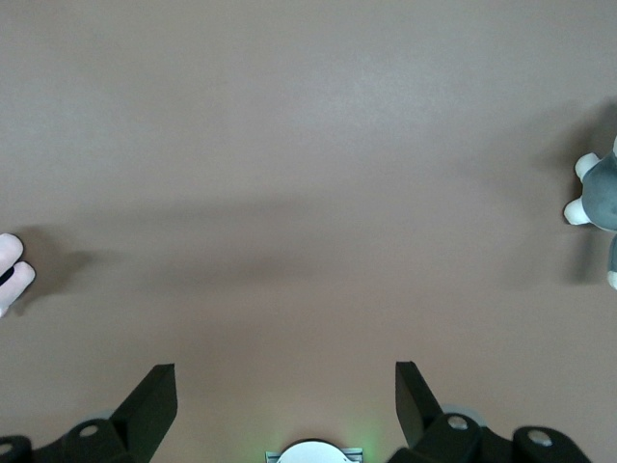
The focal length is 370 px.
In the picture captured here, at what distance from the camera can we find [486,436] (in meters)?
0.10

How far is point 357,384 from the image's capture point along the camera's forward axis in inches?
26.44

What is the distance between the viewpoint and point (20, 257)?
0.62m

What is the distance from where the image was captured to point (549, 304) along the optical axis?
63.0 centimetres

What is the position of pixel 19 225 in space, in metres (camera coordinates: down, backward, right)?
(-0.013, -0.612, -0.482)

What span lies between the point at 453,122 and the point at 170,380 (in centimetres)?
55.0

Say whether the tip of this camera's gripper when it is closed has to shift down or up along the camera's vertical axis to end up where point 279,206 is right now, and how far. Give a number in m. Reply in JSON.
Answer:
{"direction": "up", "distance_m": 0.102}

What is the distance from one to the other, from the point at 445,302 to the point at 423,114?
31.1 cm

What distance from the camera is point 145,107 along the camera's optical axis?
0.57 metres

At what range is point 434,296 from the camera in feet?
2.07

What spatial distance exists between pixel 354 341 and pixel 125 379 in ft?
1.38

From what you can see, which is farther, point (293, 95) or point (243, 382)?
point (243, 382)

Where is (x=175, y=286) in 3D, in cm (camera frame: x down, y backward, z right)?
(9.2, -63.3, -22.9)

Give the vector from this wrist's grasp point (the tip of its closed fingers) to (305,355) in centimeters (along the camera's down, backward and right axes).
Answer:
(15.7, -49.6, 0.1)

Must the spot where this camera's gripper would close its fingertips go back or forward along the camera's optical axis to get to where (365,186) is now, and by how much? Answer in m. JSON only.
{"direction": "forward", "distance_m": 0.427}

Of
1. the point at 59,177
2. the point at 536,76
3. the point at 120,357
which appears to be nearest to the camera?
the point at 536,76

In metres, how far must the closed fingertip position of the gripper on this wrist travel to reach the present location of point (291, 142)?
0.46

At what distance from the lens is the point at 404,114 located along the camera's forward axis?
565 millimetres

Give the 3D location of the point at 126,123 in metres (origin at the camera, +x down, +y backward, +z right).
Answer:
(-0.169, -0.574, -0.285)

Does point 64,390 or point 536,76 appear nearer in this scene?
point 536,76

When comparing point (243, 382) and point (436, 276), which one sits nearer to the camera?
point (436, 276)

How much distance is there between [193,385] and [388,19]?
0.69 metres

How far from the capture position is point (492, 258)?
0.61m

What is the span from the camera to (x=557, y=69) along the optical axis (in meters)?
0.55

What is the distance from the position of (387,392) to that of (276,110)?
523mm

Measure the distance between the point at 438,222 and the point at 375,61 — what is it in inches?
10.48

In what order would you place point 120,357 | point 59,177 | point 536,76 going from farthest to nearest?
point 120,357
point 59,177
point 536,76
